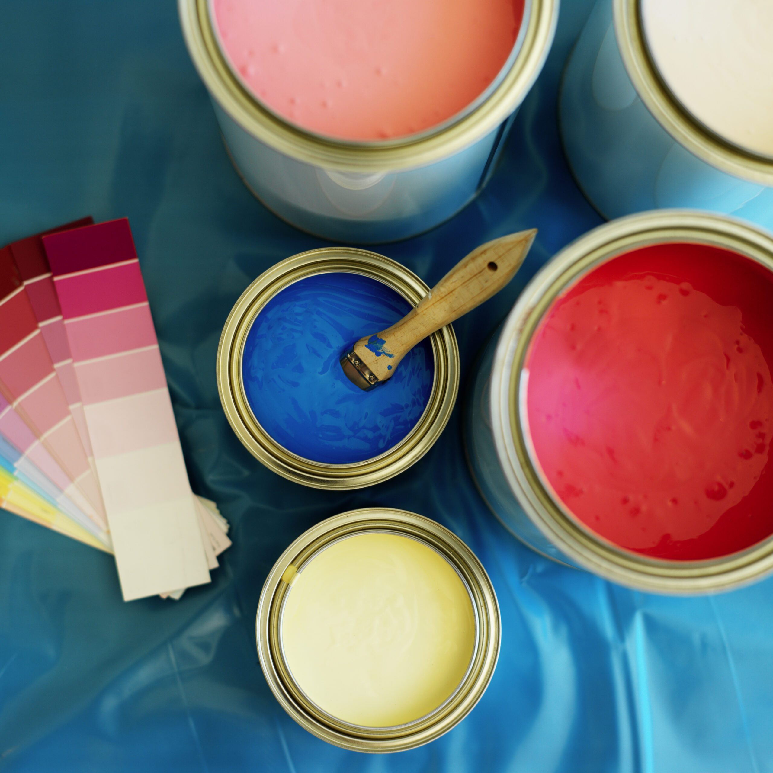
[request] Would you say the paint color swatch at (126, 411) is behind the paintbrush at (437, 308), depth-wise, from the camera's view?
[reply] Yes
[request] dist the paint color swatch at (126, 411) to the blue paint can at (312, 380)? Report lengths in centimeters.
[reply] 9.3 centimeters
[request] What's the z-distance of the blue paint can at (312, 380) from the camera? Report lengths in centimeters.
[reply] 40.6 centimeters
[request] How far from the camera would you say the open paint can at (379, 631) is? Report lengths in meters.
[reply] 0.405 meters
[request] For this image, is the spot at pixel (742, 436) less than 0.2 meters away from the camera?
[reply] No
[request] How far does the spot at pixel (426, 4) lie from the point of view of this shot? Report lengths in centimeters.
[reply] 35.0 centimeters
